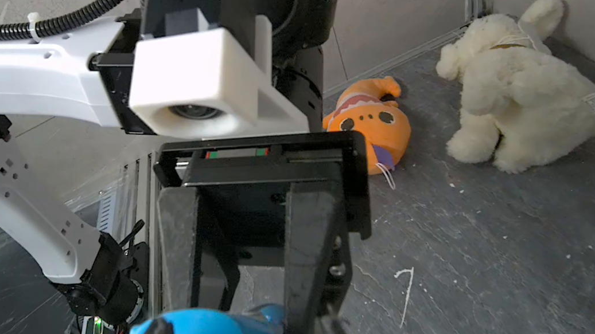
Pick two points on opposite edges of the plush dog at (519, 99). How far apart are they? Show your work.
Real span ~ 20.9 cm
Endpoints: (478, 19), (551, 160)
Span in the image = sqrt((551 - 478)**2 + (160 - 19)**2) = 159 px
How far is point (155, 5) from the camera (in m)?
0.12
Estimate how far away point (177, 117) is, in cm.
12.4
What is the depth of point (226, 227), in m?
0.19
